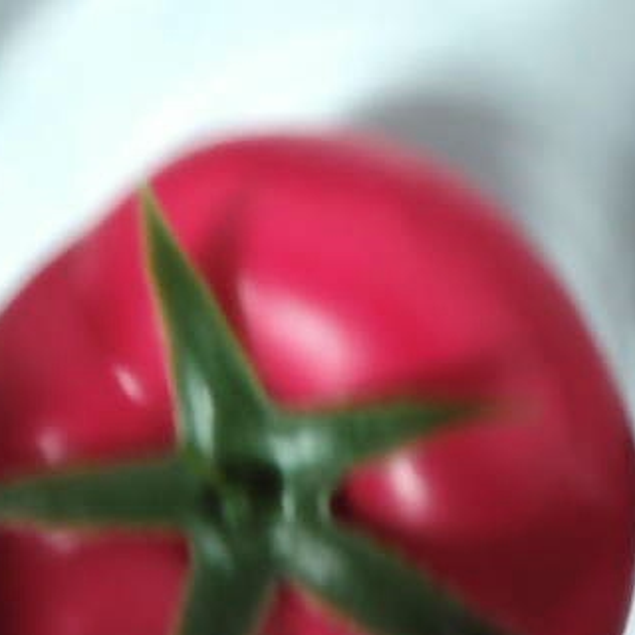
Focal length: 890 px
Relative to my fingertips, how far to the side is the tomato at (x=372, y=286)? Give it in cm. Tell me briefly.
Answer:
0.2 cm to the right, more or less.
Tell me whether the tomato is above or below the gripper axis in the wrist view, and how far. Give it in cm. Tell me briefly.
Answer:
Should be 3.4 cm up.
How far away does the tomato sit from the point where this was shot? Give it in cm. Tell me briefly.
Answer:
Depth: 8.1 cm.
